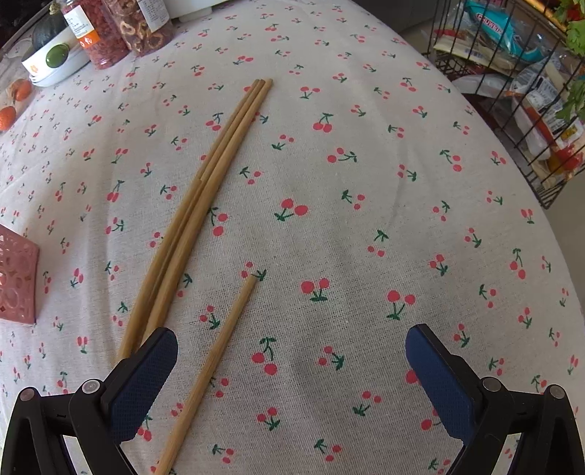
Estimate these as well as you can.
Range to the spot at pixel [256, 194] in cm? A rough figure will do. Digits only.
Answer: 15
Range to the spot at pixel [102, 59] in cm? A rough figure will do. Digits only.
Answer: 20
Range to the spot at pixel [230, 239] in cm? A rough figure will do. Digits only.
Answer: 14
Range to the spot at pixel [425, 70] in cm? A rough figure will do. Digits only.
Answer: 18
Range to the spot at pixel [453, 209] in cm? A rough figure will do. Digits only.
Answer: 14
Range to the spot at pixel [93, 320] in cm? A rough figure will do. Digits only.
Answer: 13
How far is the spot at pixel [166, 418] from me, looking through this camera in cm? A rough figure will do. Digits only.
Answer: 11
